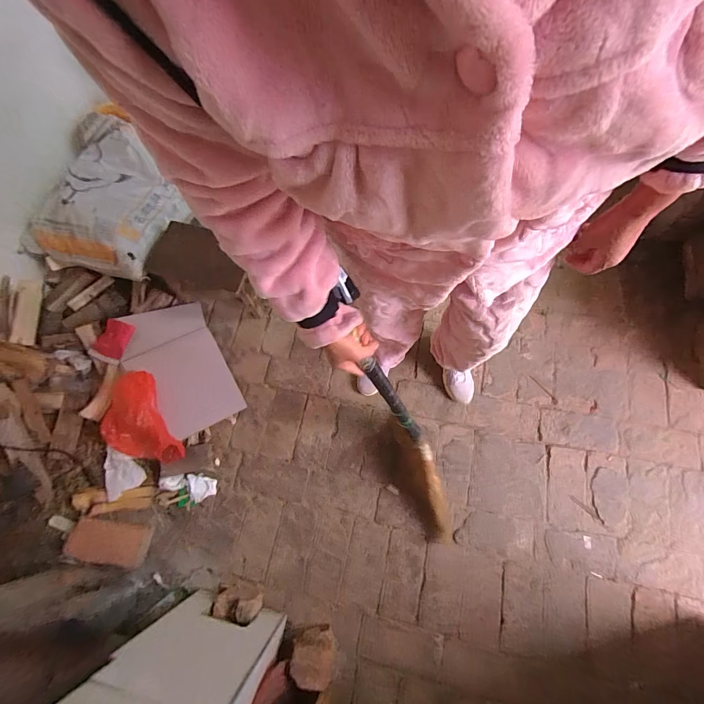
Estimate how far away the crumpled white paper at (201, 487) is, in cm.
113.9
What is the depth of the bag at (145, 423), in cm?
110.3
